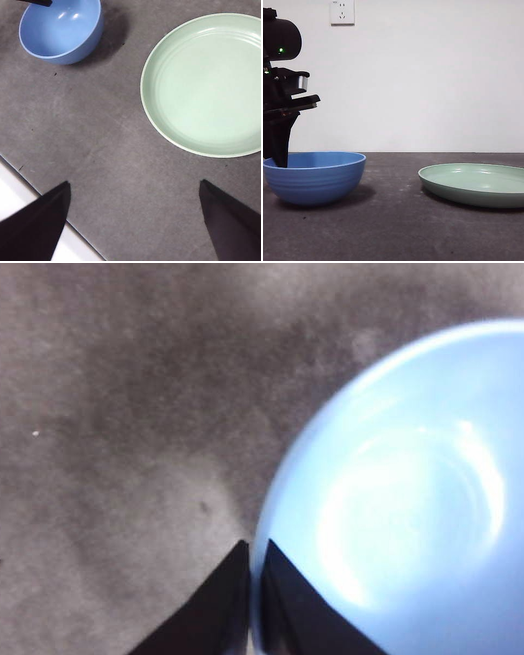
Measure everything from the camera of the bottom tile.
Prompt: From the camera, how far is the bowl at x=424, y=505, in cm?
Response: 15.9

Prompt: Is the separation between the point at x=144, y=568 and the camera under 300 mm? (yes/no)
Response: yes

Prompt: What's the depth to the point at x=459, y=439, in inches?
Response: 6.0

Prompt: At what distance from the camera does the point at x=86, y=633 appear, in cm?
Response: 16.2

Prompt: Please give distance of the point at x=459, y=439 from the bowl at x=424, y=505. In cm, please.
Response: 2.6

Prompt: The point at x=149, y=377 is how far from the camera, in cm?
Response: 15.6

